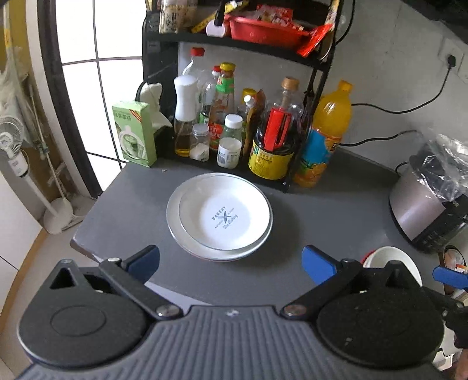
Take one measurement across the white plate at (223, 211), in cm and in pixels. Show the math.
Real span ≈ 18.0 cm
Edges: (181, 200), (268, 225)
Apparent span = √((268 - 181)² + (225 - 200)²) = 91 px
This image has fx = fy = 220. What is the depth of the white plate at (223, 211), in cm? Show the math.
Depth = focal length × real span / apparent span = 220 × 18.0 / 91 = 43.5 cm
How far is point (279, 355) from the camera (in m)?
0.04
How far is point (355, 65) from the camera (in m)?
0.43
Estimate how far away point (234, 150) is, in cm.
50.9
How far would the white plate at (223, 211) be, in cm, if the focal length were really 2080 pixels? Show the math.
Depth = focal length × real span / apparent span = 2080 × 18.0 / 91 = 411.4 cm
